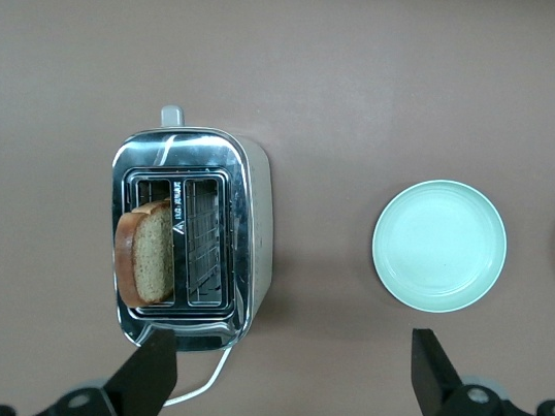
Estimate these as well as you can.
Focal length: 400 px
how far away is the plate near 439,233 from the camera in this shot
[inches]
23.7 in
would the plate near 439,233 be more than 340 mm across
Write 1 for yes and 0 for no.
0
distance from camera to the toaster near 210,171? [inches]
16.8 in
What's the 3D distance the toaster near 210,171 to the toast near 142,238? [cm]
9.6 cm
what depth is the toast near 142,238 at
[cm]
40.0 cm
